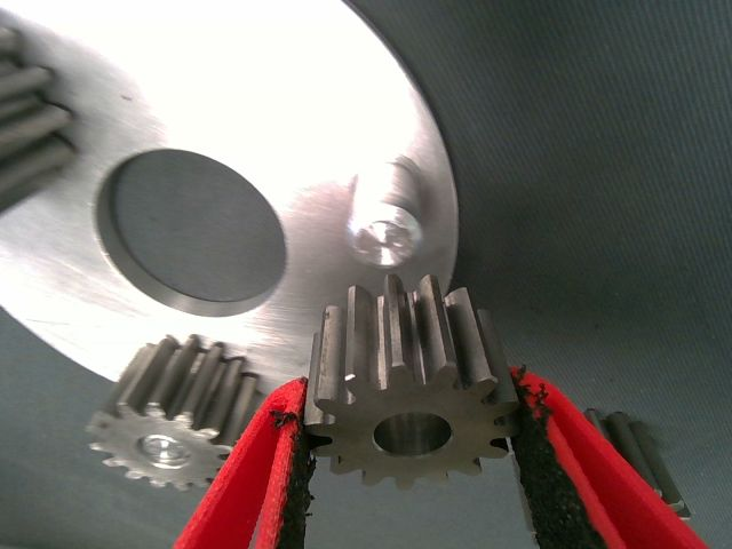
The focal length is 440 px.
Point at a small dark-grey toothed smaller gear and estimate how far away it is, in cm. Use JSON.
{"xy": [172, 422], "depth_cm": 11.7}
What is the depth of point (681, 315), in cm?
13.1
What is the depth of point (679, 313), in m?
0.13
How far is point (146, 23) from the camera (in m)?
0.09
